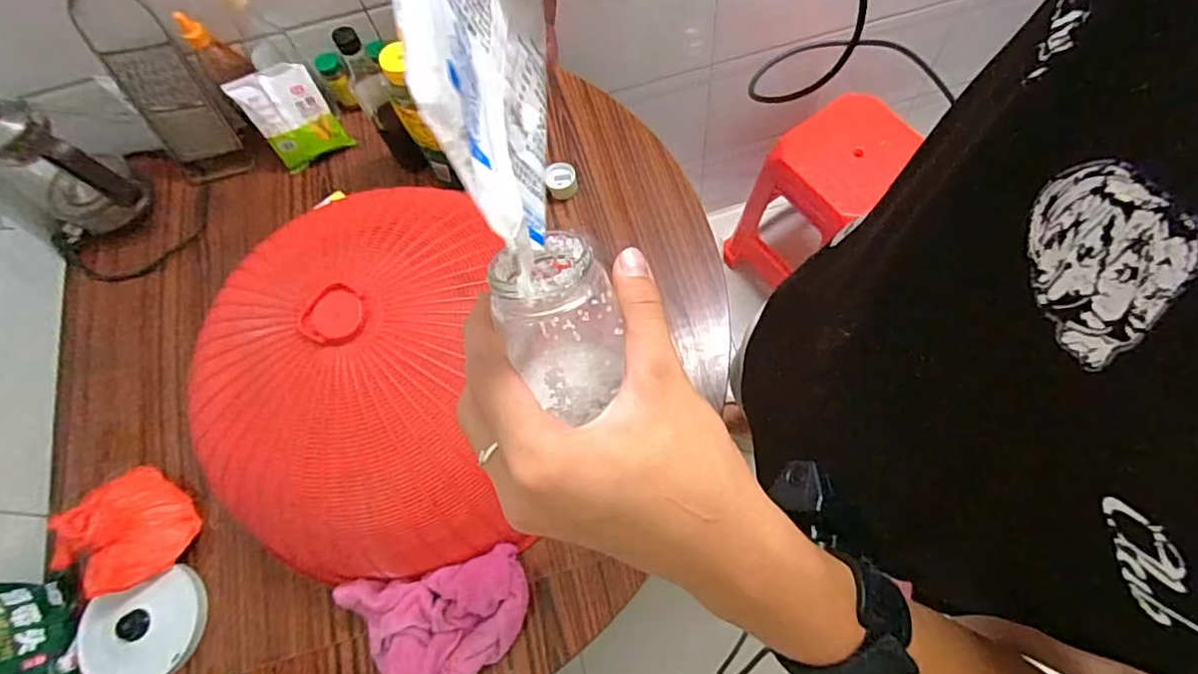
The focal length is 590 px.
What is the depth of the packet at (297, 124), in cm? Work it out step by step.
Opposite edges: (256, 71), (315, 163)
True size ≈ 18.6 cm
Size in the image = √((315 − 256)² + (163 − 71)²) = 109 px
Distance from the camera = focal length × true size / size in the image = 590 × 18.6 / 109 = 100.7 cm
